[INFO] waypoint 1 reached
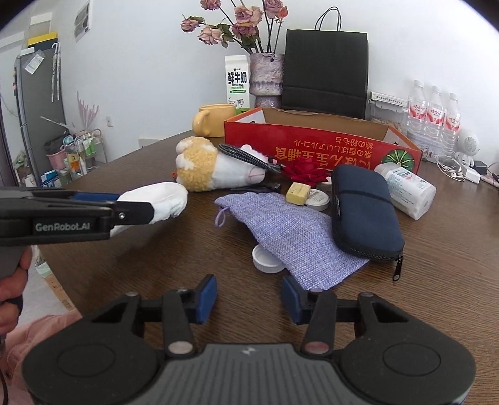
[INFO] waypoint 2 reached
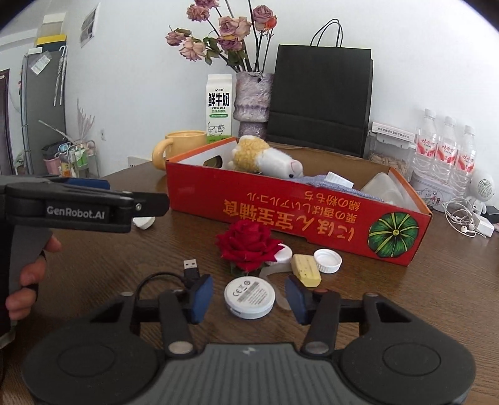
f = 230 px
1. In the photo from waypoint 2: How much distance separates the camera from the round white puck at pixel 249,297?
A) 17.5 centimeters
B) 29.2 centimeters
A) 17.5 centimeters
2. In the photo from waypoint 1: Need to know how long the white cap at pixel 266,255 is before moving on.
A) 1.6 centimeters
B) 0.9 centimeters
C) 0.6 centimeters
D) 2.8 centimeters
D) 2.8 centimeters
